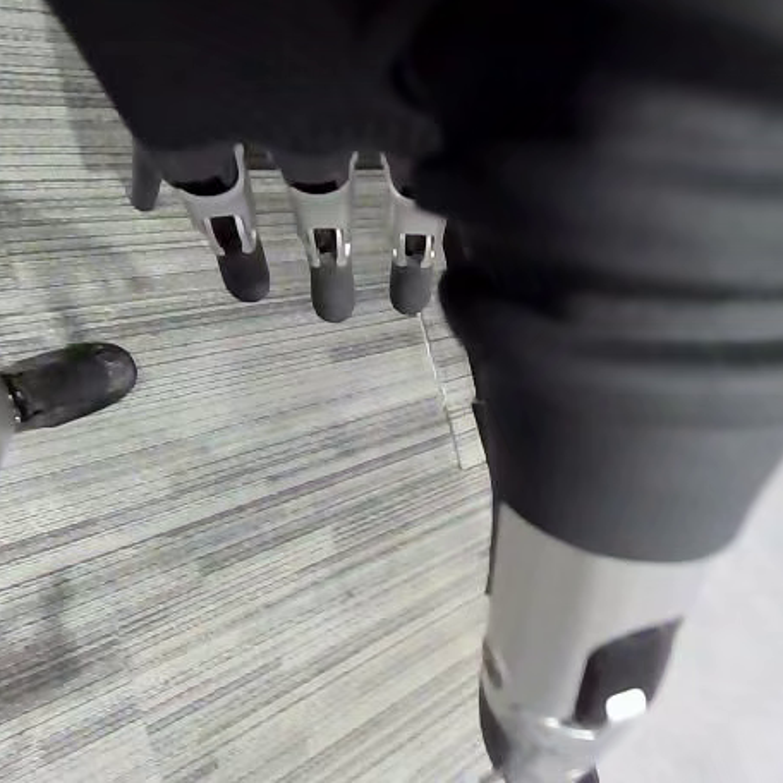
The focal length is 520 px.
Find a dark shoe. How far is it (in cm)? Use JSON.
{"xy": [60, 387], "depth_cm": 49.7}
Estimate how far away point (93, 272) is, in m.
0.543
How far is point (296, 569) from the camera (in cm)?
64.8
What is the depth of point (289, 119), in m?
0.067
